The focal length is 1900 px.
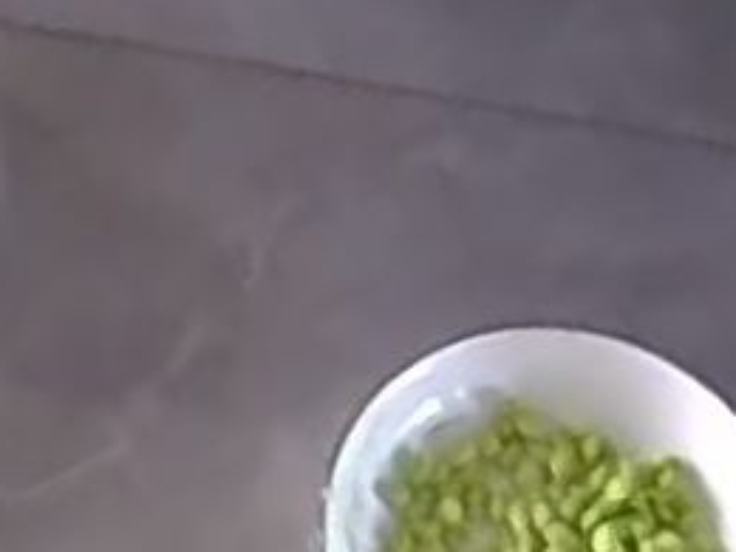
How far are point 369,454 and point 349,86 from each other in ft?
0.624

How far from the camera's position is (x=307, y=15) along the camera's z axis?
2.987ft

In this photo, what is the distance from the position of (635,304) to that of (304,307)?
0.482 ft

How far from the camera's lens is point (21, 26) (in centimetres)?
86.3

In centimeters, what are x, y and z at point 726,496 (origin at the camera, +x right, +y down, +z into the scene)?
(14.2, 8.8, 77.4)

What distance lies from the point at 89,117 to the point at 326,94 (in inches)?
4.31

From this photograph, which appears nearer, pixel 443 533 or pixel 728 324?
pixel 443 533

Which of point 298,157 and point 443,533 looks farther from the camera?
point 298,157

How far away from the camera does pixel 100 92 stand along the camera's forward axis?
2.797 ft

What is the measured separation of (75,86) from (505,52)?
217mm

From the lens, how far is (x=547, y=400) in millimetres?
788

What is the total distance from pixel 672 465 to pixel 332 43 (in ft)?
0.875

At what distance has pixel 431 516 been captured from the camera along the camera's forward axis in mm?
762

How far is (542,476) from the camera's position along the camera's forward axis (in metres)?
0.776

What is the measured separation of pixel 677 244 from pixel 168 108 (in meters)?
0.235

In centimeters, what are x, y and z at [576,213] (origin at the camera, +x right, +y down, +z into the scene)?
(9.2, -2.8, 85.8)

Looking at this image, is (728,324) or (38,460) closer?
(38,460)

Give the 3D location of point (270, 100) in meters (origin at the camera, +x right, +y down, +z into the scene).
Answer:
(-0.045, -0.080, 0.864)

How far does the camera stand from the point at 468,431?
0.779m

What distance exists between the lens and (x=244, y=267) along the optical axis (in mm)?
817

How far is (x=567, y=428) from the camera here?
786 mm
